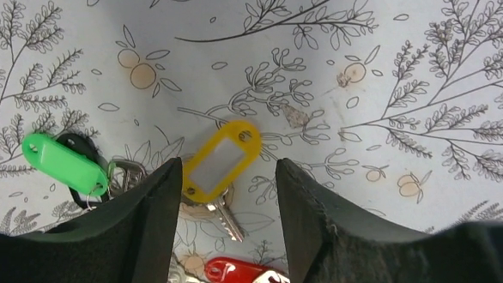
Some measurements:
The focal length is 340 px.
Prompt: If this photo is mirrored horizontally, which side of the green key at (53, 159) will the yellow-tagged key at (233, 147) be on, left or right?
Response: left

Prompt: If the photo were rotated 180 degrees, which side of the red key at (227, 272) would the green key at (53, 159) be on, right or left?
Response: right

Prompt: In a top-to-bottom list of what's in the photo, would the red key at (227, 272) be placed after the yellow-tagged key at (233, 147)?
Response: yes

